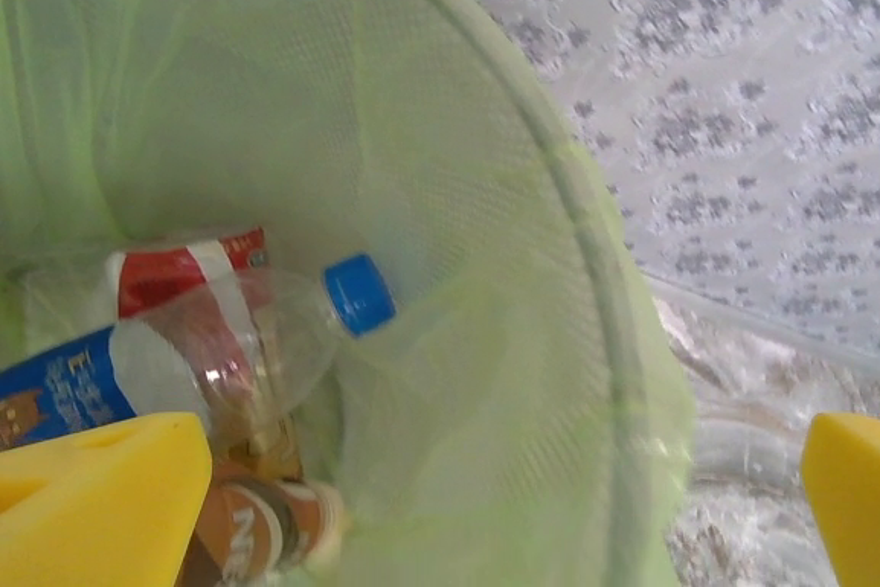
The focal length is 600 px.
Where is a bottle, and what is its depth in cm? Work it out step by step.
Location: (177, 357)
Opposite edges: (166, 303), (226, 445)
Apparent span = sqrt((226 - 166)^2 + (445 - 303)^2) = 154 px
Real span ≈ 5.8 cm
Distance from the camera = focal length * real span / apparent span = 600 * 5.8 / 154 = 22.6 cm
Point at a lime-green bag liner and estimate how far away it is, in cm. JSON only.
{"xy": [238, 44], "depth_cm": 18.5}
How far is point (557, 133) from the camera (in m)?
0.143
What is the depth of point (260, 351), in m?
0.224
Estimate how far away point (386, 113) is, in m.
0.174
